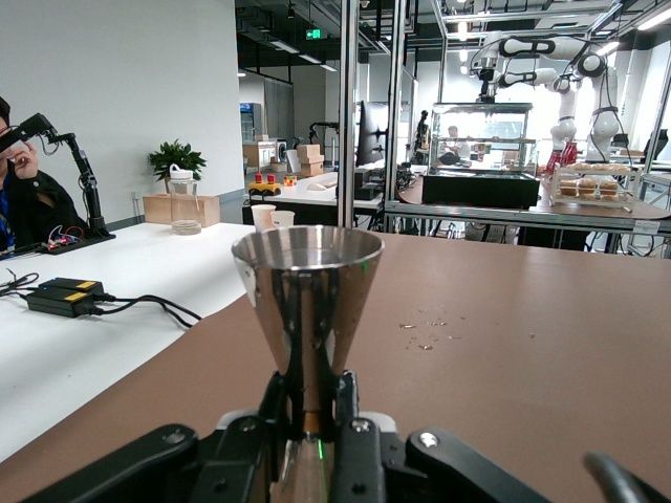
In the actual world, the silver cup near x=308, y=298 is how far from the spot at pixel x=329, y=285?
0.7 cm
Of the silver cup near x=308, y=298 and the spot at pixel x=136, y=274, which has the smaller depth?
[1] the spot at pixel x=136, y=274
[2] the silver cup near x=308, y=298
[2]
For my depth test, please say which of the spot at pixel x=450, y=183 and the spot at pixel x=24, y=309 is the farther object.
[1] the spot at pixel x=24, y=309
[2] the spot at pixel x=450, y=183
[2]
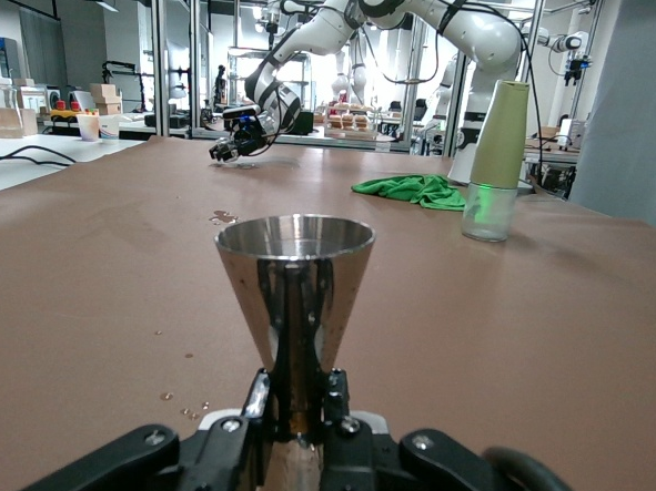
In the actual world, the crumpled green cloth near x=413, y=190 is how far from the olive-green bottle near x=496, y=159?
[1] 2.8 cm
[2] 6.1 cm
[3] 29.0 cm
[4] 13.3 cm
[3]
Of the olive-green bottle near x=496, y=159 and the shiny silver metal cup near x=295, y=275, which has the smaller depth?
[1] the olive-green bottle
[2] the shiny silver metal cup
[2]
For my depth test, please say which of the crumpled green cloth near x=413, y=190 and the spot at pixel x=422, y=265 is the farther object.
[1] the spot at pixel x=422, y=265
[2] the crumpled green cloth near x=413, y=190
[2]
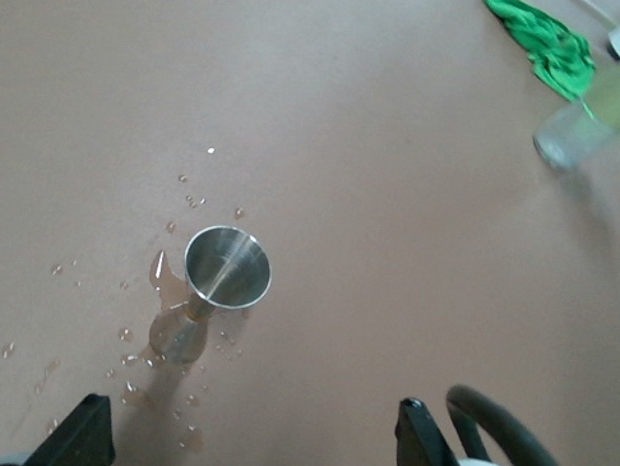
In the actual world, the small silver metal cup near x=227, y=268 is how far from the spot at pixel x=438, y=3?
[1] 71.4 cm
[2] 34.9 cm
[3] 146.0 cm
[1]
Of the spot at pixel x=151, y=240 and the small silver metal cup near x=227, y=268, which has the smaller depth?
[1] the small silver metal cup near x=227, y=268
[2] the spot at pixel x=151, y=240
[1]
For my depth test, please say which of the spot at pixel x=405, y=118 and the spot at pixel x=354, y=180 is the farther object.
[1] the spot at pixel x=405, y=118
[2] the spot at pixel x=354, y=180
[1]
